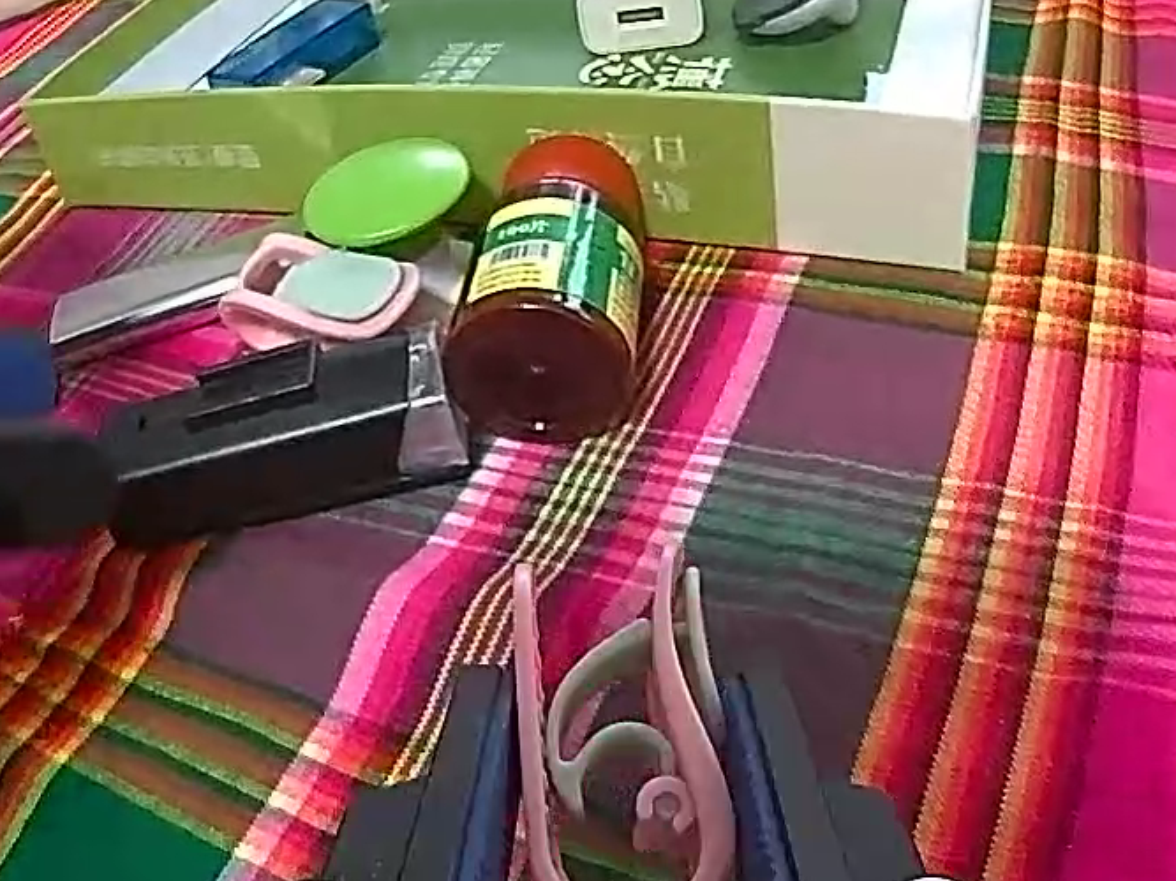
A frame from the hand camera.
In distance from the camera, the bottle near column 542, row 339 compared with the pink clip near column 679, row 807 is farther.
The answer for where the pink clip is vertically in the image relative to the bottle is down.
